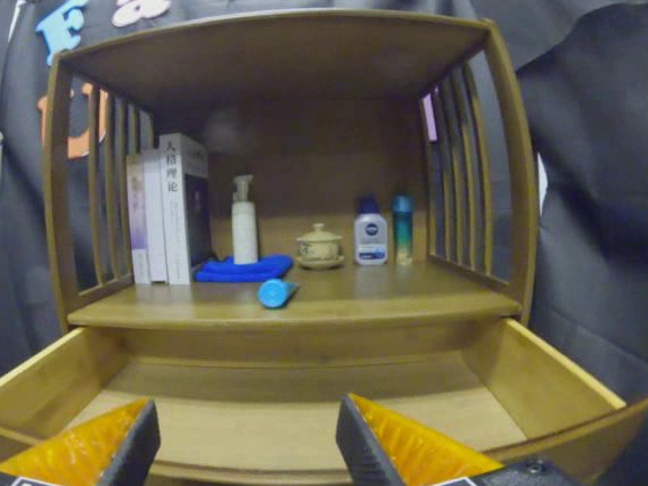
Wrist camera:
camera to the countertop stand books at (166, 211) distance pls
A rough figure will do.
About 21 inches
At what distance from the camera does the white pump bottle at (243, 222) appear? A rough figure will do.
About 25 inches
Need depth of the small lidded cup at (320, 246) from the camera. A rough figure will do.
About 25 inches
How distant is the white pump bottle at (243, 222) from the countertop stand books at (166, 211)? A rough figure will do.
About 6 inches
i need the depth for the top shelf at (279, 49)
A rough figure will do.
About 17 inches
